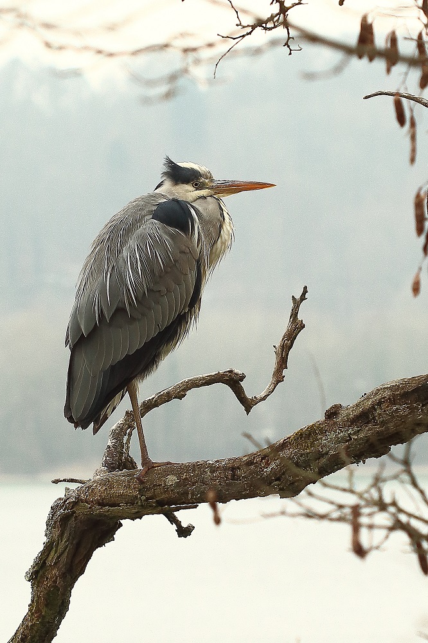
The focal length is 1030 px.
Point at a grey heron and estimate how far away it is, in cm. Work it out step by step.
Pixel: (144, 290)
Edges: (77, 424), (203, 167)
Size in the image = sqrt((203 - 77)**2 + (424 - 167)**2) = 286 px
Physical size ~ 53.0 cm
Distance = focal length * physical size / size in the image = 1030 * 53.0 / 286 = 190.9 cm
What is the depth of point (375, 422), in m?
1.478
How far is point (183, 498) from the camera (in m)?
1.679
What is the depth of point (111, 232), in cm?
196.7
